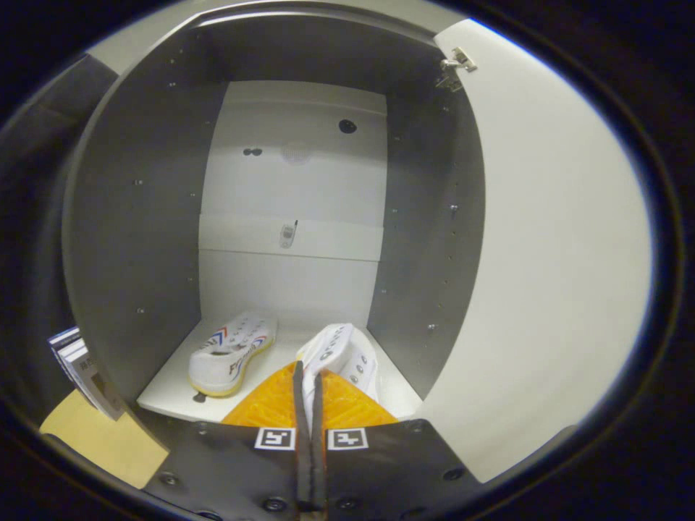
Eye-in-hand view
From the camera's viewpoint, is the open shoe cabinet seen at (146, 218) closer in than the spot at pixel (203, 259)? -> yes
Estimate depth: the spot at pixel (311, 253). (Unit: mm) A rough figure will do. -> 412 millimeters
Camera distance of the spot at pixel (324, 245) (mm)? A rough figure will do. -> 416 millimeters
Camera-to-spot at pixel (381, 161) range (mm)? A rough figure will do. -> 424 millimeters
Which object has the greater depth, the spot at pixel (468, 401) or the spot at pixel (235, 111)? -> the spot at pixel (235, 111)
Where along the depth axis is the spot at pixel (321, 228), counting from the camera (mm)? A rough figure will do. -> 410 millimeters
Can you estimate how far the open shoe cabinet seen at (146, 218) is from the spot at pixel (468, 401) (mm)? A rough figure will do. -> 391 millimeters
